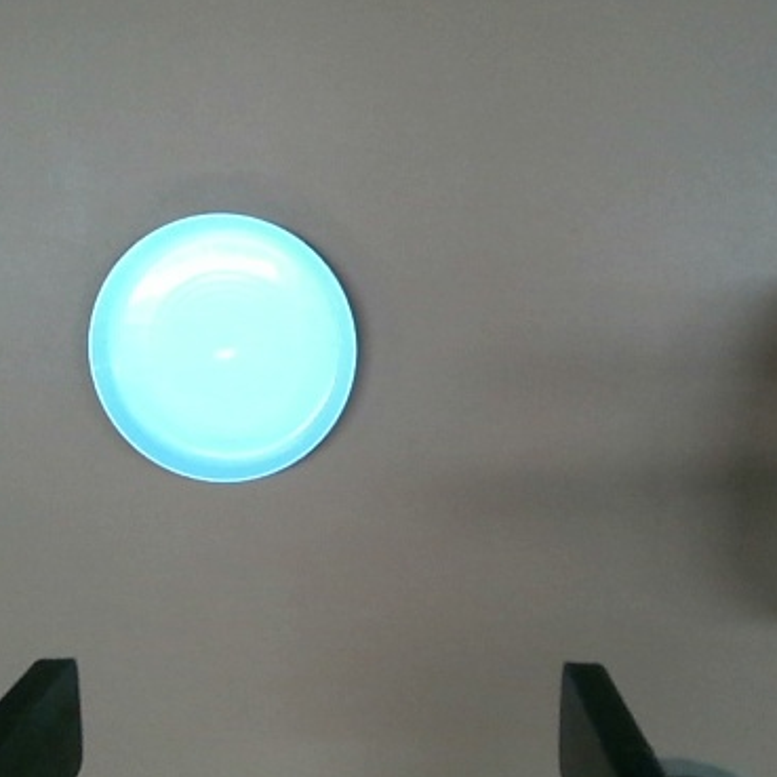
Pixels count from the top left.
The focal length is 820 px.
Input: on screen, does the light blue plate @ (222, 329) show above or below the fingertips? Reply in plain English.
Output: The light blue plate @ (222, 329) appears above the fingertips in the photo.
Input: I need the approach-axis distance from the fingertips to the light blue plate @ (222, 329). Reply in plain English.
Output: The fingertips would draw level with the light blue plate after a forward move of 42.1 cm.
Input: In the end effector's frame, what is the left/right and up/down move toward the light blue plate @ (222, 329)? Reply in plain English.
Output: Aligning the claw with the light blue plate @ (222, 329) in gripper coordinates takes 9.6 cm to the left and 7.6 cm up.
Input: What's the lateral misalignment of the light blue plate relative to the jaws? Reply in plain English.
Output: The horizontal offset in the image from the tool tip to the light blue plate is 9.6 cm to the left.
